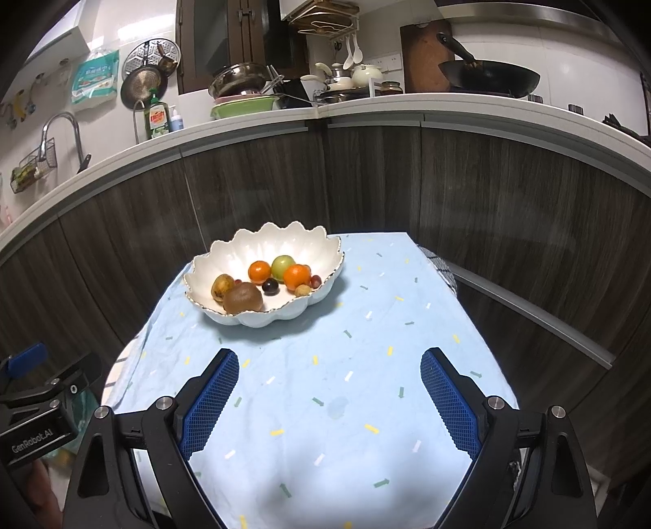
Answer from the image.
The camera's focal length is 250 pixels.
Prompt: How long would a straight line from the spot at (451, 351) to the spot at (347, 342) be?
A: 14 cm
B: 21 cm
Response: A

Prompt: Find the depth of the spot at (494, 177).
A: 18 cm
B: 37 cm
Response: B

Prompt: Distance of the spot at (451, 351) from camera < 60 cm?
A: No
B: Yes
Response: B

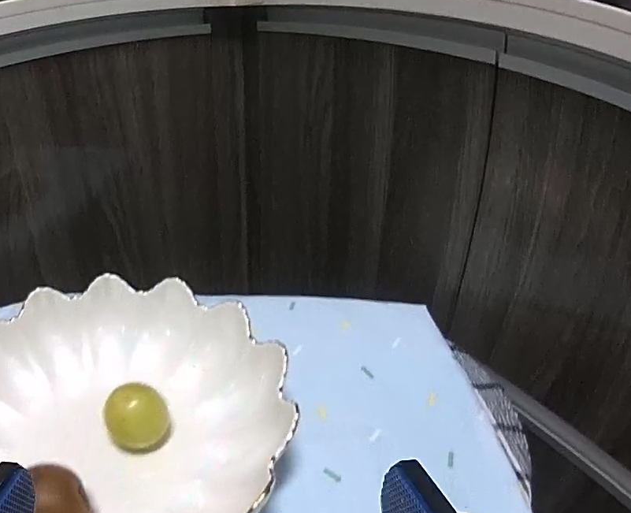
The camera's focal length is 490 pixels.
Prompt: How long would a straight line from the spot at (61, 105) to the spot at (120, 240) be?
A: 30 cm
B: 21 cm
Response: B

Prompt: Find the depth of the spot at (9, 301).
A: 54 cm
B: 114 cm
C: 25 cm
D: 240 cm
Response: A

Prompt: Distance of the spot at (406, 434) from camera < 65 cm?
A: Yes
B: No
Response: A

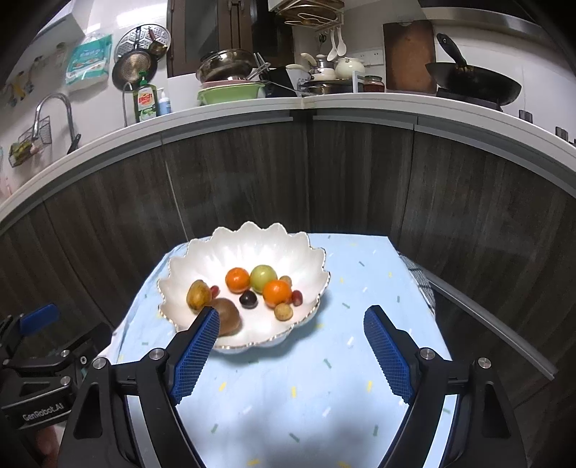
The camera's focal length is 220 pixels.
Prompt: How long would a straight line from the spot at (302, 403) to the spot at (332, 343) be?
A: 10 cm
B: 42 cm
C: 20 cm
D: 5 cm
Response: A

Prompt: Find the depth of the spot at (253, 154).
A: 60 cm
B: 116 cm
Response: A

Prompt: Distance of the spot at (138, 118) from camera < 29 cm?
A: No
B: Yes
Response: A

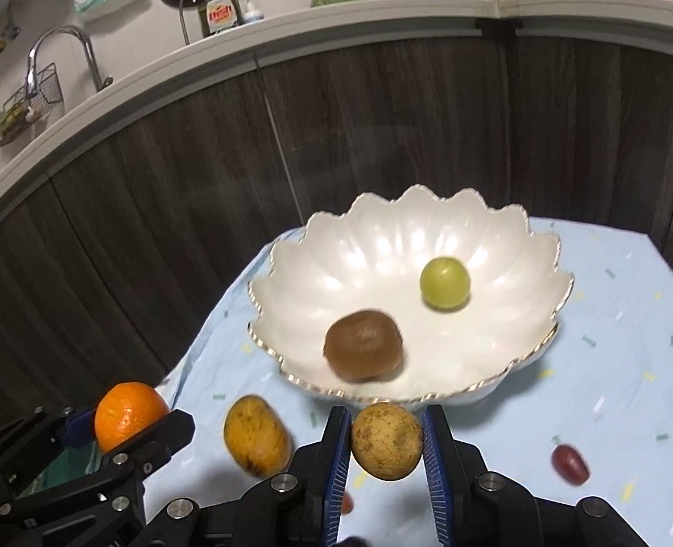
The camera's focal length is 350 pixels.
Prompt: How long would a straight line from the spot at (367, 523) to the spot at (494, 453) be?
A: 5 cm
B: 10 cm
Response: B

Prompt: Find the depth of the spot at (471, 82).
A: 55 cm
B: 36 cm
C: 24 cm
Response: A

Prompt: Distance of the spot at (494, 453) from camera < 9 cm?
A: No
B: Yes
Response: A

